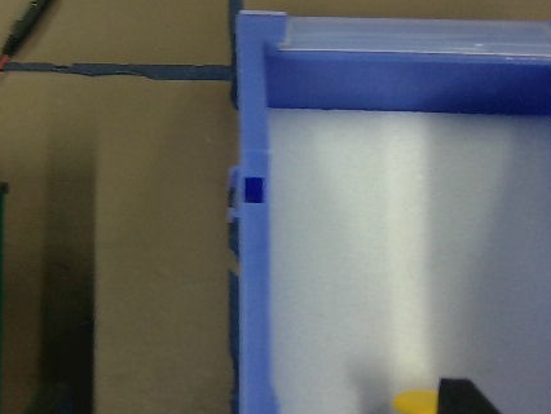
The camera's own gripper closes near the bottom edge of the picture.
Am I, at my fingertips, closer than 10 centimeters to the blue bin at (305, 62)? Answer yes or no.
No
